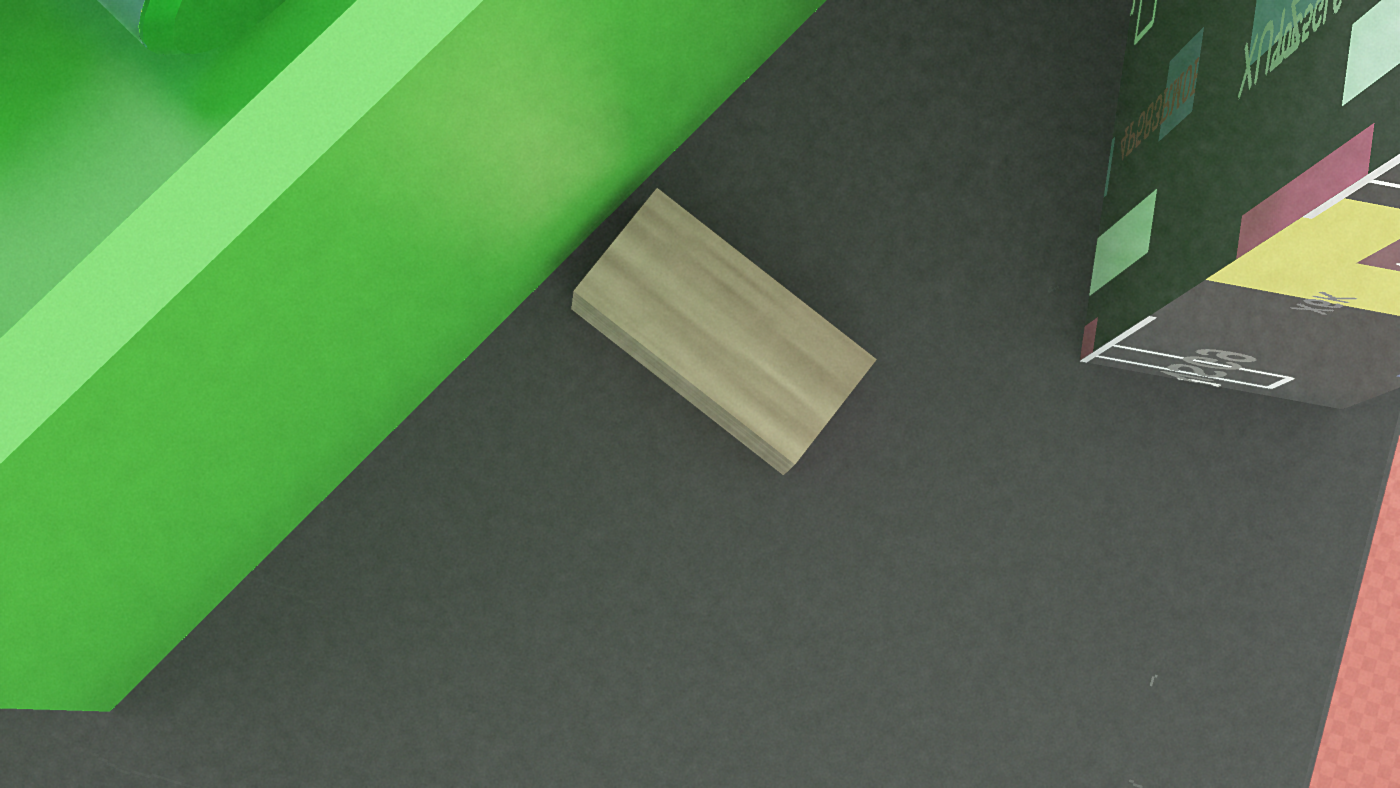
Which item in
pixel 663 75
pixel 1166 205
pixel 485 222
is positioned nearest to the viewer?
pixel 485 222

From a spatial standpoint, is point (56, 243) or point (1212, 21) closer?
point (1212, 21)

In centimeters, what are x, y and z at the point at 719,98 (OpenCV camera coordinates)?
(0.4, -6.3, 48.5)

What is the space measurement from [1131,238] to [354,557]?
0.173m

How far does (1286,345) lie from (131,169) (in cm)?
23.9

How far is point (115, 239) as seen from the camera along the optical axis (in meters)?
0.259

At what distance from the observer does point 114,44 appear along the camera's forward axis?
483mm

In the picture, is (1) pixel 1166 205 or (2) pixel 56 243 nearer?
(1) pixel 1166 205

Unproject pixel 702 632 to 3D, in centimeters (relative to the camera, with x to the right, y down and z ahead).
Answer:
(0.1, 5.0, 47.8)

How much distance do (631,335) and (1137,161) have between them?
0.363 feet

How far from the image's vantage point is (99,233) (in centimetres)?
47.7

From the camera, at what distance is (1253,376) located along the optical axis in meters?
0.477

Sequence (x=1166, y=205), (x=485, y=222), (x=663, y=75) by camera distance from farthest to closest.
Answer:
(x=1166, y=205)
(x=663, y=75)
(x=485, y=222)

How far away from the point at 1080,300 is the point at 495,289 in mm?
133

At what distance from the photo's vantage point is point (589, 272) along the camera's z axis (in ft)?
1.529

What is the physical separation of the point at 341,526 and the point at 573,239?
0.252 feet

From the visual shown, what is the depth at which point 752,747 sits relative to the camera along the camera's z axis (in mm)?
475

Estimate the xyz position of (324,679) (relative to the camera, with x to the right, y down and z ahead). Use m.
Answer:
(-0.078, 0.059, 0.470)

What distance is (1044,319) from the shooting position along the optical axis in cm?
49.3

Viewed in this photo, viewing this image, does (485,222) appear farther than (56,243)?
No

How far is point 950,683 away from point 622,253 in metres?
0.114

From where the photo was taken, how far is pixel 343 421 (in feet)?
1.376

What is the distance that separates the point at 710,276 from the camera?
0.468 m
